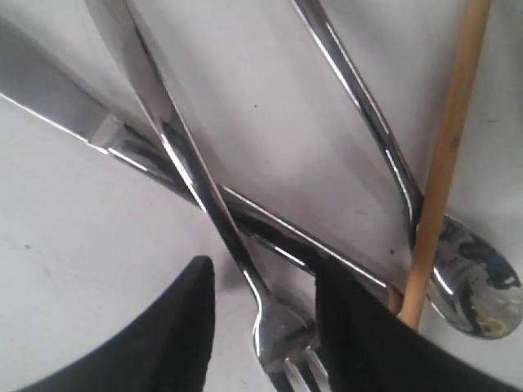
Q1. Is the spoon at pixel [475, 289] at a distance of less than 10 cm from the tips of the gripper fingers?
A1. Yes

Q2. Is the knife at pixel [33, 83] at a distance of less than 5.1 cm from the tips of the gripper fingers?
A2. No

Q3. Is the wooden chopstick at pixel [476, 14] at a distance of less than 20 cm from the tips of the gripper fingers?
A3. Yes

